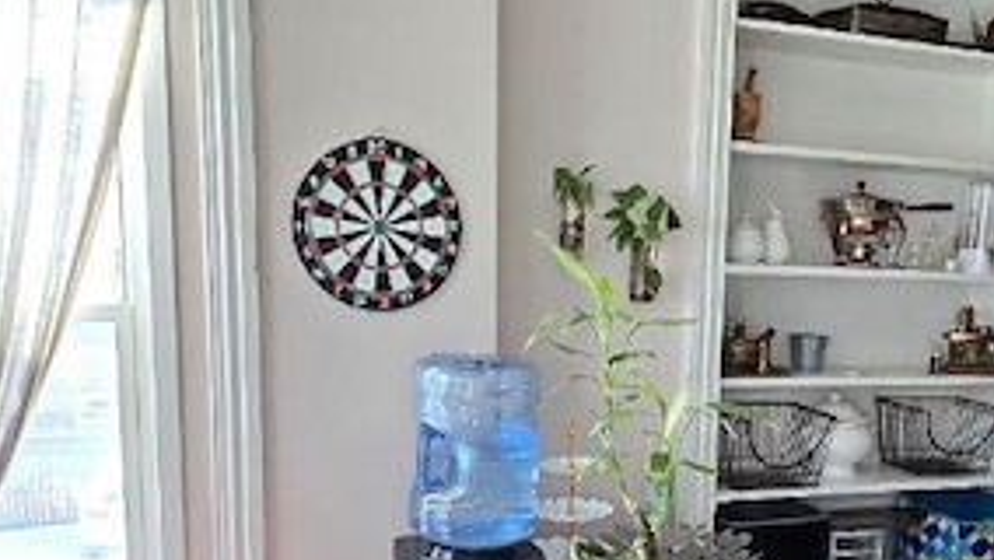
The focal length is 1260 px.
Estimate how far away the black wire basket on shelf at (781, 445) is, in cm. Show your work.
Edge pixels: (717, 437), (831, 437)
Real size ≈ 31.9 cm
Apparent size = 831 − 717 = 114 px
Distance = focal length × real size / apparent size = 1260 × 31.9 / 114 = 352.6 cm
